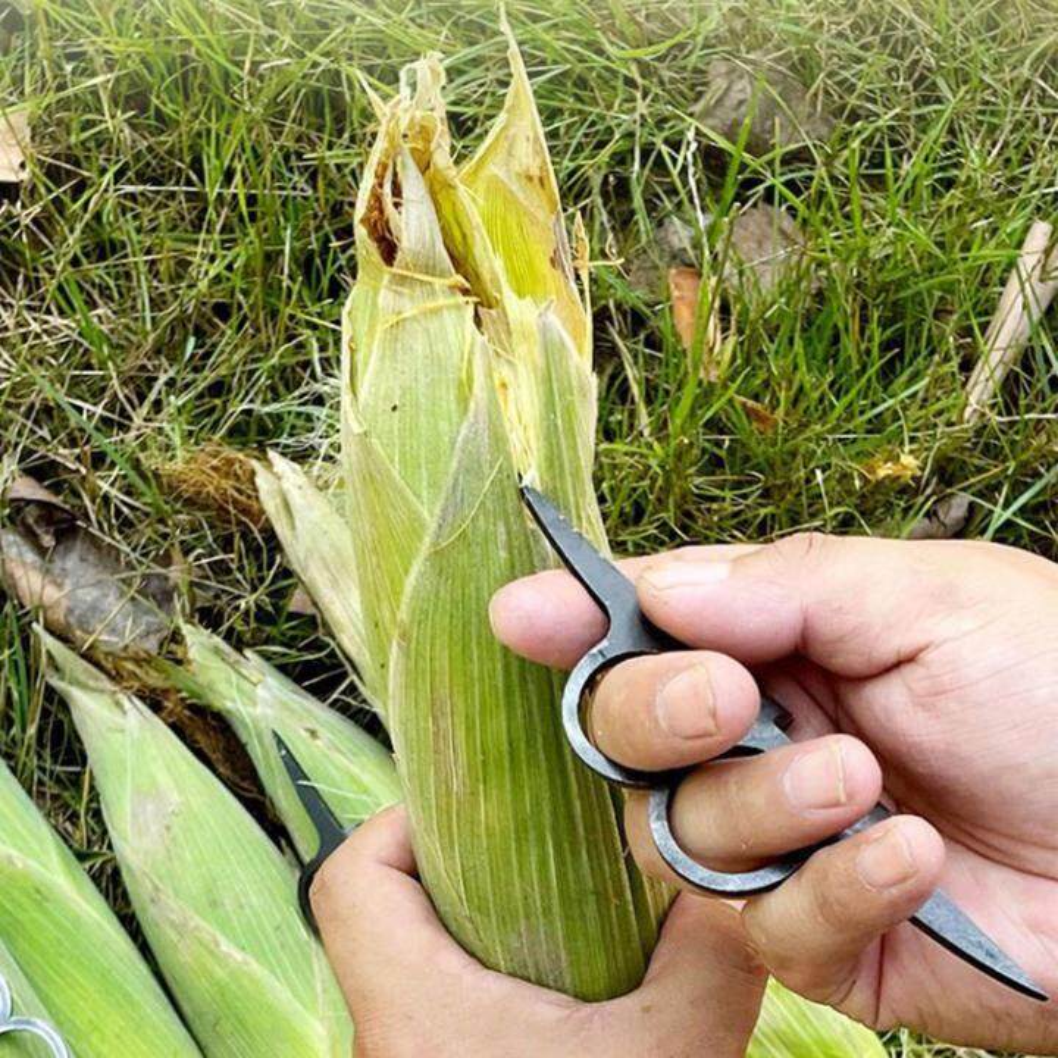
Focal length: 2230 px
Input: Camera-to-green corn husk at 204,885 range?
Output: 55 centimeters
